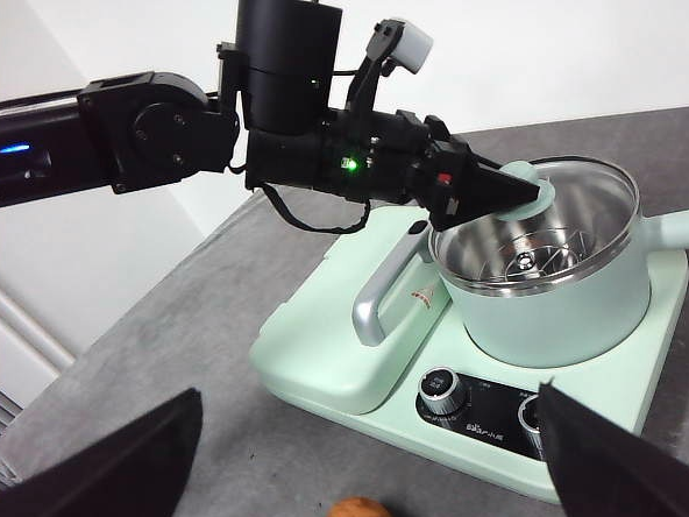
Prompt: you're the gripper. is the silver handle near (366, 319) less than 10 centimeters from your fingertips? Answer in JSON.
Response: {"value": false}

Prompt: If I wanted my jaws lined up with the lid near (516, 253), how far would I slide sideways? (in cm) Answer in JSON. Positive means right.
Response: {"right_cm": 11.3}

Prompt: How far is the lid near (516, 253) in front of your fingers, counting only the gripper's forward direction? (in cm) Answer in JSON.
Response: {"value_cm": 27.9}

